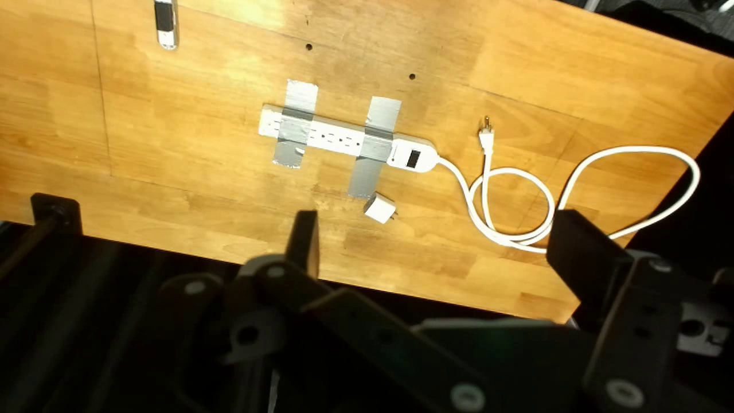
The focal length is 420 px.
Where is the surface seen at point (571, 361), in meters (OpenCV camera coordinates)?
(0.041, 0.031, 0.085)

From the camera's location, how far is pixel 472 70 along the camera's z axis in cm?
65.0

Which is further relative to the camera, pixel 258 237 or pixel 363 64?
pixel 258 237

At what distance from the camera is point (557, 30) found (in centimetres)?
62.3

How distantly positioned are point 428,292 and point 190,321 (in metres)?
0.829

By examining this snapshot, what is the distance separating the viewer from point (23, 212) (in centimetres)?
79.2

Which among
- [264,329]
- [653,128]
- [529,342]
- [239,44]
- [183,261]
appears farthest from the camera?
[183,261]

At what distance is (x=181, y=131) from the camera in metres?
0.702

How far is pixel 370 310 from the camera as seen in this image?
0.090m

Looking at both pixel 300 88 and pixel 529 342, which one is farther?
pixel 300 88

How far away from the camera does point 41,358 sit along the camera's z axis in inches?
30.69

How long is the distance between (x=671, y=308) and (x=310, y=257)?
9.1 cm

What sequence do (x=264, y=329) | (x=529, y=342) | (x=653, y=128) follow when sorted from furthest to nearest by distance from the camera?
(x=653, y=128) > (x=264, y=329) > (x=529, y=342)

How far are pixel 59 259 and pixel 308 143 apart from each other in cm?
62.2

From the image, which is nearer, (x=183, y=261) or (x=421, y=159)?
(x=421, y=159)

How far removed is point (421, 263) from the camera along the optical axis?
2.775ft

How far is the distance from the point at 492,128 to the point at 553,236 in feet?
1.879

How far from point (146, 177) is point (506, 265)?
0.702 metres

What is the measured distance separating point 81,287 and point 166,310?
0.976 m

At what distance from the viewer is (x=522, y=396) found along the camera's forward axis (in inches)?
3.01

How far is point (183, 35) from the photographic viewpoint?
24.54 inches

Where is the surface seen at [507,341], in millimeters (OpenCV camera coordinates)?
(30, 28, 90)

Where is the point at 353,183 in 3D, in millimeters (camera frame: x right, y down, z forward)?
(-27, -45, 749)
